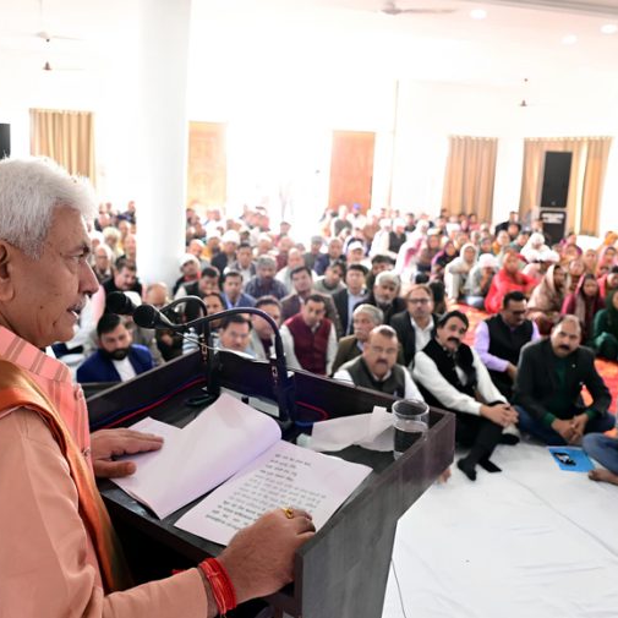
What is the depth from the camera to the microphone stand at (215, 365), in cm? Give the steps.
Edges: (150, 326), (277, 327)
Actual size across the line of sight ≈ 23.8 cm
Size in pixels = sqrt((277 - 150)^2 + (327 - 326)^2) = 127 px
Focal length ≈ 630 px
Distance from the camera = focal length * actual size / size in pixels = 630 * 23.8 / 127 = 118.1 cm
